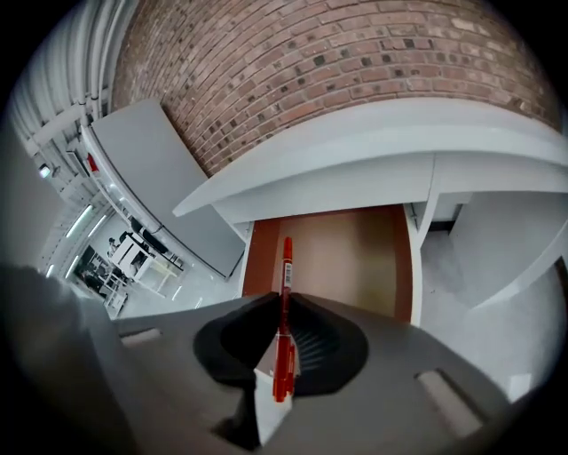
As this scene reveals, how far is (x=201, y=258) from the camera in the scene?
0.87m

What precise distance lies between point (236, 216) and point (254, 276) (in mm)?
135

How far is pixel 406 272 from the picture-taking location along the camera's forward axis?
15.0 centimetres

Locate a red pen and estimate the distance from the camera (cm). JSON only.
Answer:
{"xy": [285, 292], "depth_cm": 11.1}

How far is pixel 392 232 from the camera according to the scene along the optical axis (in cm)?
22.8

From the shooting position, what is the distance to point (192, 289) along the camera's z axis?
119.8cm

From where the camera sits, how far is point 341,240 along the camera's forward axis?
0.921ft

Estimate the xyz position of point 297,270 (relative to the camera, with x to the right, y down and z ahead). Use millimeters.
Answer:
(31, 106, 306)

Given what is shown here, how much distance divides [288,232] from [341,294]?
0.643ft

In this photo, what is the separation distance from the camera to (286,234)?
35.8cm

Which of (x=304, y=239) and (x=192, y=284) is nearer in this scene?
(x=304, y=239)

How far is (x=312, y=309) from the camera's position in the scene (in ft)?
0.26

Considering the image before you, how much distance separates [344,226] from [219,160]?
0.99m

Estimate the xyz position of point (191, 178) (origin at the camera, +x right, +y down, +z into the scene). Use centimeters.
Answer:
(-68.5, -35.1, 83.4)

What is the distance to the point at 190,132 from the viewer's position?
761 mm

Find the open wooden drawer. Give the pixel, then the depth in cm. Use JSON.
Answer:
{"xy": [351, 259], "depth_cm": 25.6}

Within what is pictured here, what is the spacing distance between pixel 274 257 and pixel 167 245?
110.1 cm

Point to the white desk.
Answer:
(381,143)

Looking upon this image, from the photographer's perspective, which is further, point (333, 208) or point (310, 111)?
point (310, 111)

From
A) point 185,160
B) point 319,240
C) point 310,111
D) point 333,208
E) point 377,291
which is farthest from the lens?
point 185,160
